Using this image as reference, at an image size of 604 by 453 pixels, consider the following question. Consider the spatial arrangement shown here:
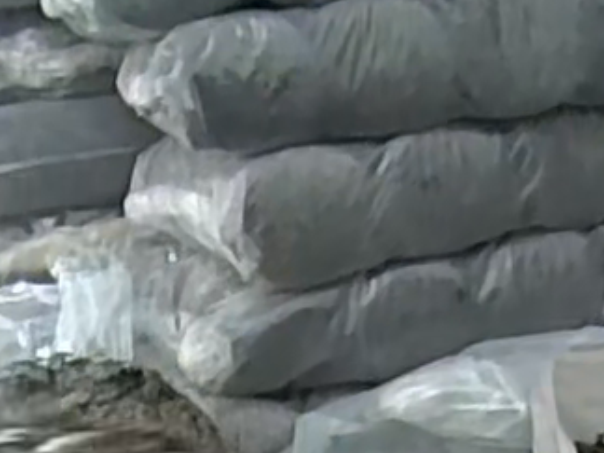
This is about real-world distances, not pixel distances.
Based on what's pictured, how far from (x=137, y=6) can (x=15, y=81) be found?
78.8 centimetres

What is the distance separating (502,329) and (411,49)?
1.372ft

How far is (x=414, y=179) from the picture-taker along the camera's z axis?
168.0 cm

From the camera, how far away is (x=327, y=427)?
5.434 feet

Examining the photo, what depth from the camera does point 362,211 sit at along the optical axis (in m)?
1.672

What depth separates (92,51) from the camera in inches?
90.18

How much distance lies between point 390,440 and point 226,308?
0.290 metres

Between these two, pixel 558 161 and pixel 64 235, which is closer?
pixel 558 161

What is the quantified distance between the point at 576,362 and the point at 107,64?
1.116 meters

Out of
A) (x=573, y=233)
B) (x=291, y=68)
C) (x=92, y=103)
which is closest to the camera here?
(x=291, y=68)

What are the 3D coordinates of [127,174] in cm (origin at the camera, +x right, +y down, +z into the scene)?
(-32.3, -9.7, 231.7)

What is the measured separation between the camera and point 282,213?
1.623 meters

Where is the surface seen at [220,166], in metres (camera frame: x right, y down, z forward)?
(-0.115, -0.085, 1.763)

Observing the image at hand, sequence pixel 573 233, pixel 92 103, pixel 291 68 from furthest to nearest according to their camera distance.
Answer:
pixel 92 103, pixel 573 233, pixel 291 68

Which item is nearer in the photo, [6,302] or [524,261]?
[524,261]

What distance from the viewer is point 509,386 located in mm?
1671

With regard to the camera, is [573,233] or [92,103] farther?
[92,103]

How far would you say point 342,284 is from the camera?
1.690 meters

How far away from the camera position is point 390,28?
1.639 meters

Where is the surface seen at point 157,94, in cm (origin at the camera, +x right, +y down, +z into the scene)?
(-19.0, -17.4, 163.7)

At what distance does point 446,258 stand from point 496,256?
0.077 m

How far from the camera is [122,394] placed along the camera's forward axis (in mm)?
631

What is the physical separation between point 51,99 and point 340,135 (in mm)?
849
